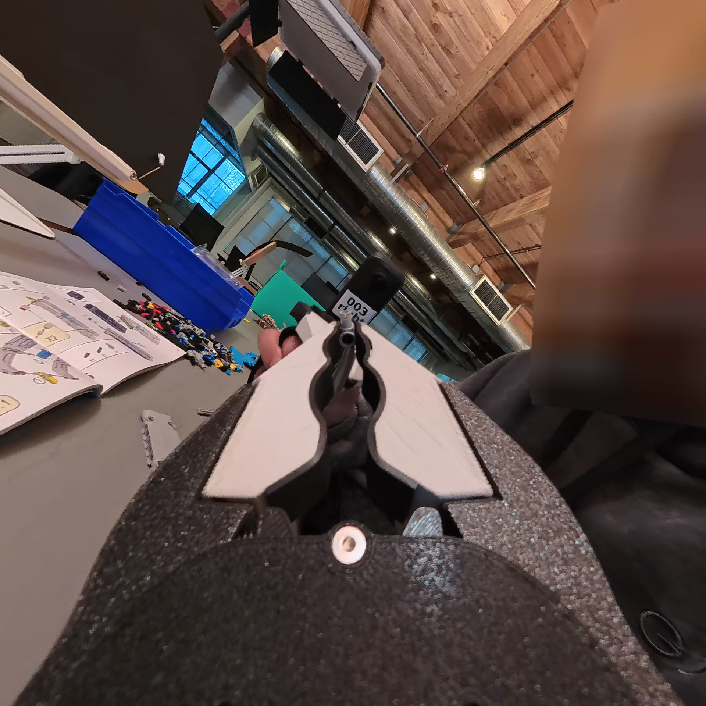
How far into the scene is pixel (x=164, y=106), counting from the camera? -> 17.3 in
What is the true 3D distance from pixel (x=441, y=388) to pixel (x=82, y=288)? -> 16.9 in
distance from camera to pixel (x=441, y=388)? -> 3.7 in
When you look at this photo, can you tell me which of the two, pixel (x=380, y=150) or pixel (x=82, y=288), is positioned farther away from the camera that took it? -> pixel (x=380, y=150)
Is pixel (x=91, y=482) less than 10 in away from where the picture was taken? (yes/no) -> yes
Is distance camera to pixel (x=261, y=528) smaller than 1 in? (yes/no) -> no
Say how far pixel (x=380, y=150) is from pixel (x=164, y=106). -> 138.1 in
